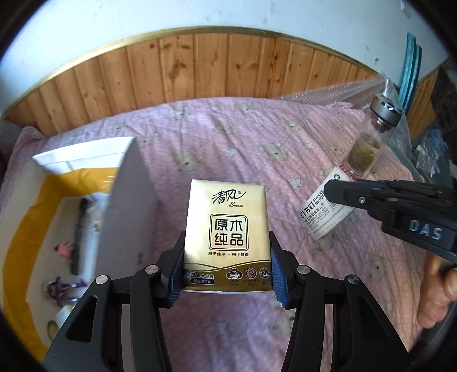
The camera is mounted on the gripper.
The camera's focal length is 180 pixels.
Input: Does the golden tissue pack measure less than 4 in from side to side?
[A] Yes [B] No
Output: A
